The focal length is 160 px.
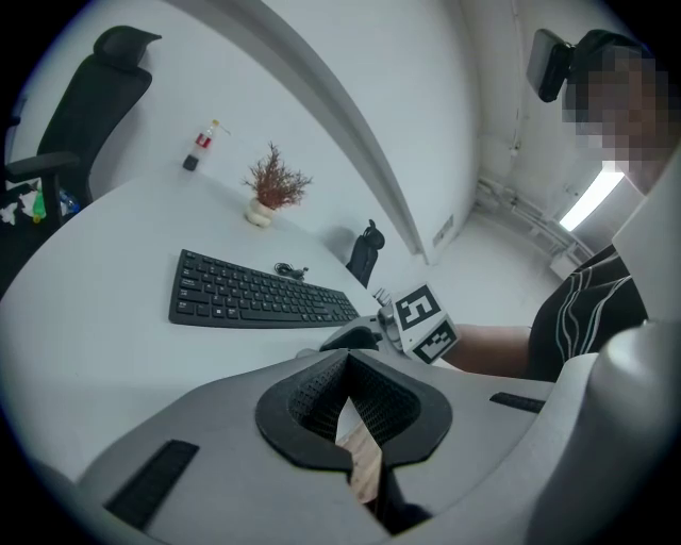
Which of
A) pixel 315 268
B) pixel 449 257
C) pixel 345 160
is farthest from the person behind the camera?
pixel 449 257

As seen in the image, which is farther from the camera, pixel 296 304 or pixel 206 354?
pixel 296 304

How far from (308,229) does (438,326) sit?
1098mm

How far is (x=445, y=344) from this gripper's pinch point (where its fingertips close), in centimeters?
13.2

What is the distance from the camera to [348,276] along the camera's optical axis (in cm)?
85.7

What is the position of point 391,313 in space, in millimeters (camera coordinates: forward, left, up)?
(209, -63, -55)

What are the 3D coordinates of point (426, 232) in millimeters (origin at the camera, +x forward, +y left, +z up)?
(1946, -1072, 528)

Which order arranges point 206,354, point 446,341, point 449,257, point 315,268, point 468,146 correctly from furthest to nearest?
point 449,257
point 468,146
point 315,268
point 446,341
point 206,354

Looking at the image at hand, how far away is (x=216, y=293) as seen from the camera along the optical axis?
0.187 meters

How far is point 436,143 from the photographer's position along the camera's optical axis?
1.039m

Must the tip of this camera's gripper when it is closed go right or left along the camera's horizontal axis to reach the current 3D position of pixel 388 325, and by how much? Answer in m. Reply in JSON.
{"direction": "right", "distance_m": 0.053}

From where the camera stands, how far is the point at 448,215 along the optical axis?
206.9 cm

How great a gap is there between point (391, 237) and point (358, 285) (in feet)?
3.999

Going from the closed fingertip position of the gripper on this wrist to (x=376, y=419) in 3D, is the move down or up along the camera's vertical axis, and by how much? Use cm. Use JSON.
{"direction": "down", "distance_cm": 3.1}

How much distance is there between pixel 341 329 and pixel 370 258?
3.665 ft

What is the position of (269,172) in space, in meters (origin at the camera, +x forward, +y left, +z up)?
(0.472, 0.257, 0.344)

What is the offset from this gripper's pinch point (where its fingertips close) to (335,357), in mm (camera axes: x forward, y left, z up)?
(-12, 14, -2)

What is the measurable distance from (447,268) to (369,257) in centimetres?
230.6

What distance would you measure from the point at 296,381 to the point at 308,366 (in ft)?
0.053

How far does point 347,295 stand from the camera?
0.598 m

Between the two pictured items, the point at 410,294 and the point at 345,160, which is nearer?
the point at 410,294

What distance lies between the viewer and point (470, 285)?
2469 millimetres

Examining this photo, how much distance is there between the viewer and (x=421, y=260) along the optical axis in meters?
2.744

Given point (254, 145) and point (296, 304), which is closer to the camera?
point (296, 304)

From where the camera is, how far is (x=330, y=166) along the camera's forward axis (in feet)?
2.977

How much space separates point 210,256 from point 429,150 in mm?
1600

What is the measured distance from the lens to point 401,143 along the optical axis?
88.5cm
